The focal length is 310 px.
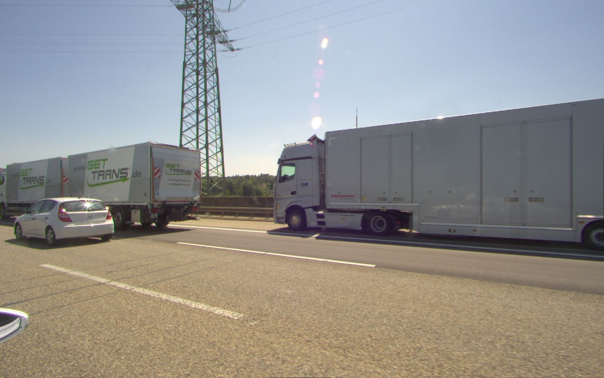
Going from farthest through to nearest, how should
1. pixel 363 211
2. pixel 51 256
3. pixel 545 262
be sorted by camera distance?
1. pixel 363 211
2. pixel 51 256
3. pixel 545 262

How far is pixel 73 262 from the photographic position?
23.6 feet

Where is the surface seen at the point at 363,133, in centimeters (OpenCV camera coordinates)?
(235, -228, 1190)

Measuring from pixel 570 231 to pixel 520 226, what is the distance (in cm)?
115

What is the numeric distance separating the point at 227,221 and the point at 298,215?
24.1 feet

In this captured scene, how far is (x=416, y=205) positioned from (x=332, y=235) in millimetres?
3351

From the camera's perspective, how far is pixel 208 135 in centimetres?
5672

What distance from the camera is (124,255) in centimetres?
798

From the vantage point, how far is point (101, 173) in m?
14.7

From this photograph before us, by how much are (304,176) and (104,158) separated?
9556mm

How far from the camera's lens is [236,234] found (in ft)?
40.4

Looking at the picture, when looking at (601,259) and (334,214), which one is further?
(334,214)

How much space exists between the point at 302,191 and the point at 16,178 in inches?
806

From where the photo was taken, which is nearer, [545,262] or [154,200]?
[545,262]

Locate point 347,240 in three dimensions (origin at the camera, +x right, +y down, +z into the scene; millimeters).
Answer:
(1551, 1527, 10733)

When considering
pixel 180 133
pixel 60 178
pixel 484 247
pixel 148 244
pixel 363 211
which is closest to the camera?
pixel 484 247

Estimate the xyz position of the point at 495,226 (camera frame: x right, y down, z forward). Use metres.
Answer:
(6.05, 0.96, 9.66)

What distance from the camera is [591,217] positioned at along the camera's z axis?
335 inches

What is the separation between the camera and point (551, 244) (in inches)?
380

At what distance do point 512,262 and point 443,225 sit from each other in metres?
3.39

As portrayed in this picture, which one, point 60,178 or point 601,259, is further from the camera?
point 60,178

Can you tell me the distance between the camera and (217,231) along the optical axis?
13.7m

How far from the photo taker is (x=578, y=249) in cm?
891
